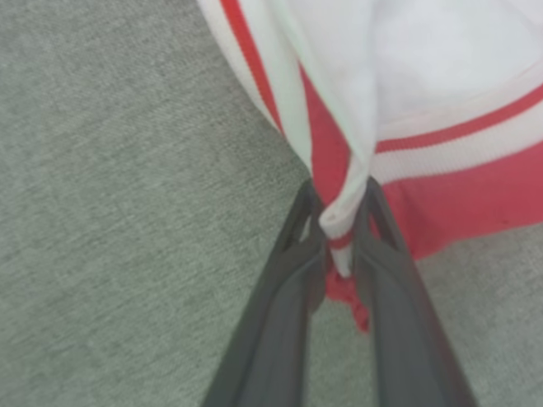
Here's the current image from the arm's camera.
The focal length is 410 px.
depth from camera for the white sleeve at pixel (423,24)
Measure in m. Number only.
0.102
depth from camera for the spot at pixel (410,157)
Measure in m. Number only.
0.106
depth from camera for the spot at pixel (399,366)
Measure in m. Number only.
0.062
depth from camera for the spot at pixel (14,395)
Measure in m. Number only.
0.134
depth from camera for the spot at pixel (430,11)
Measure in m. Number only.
0.101
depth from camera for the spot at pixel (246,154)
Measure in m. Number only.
0.121
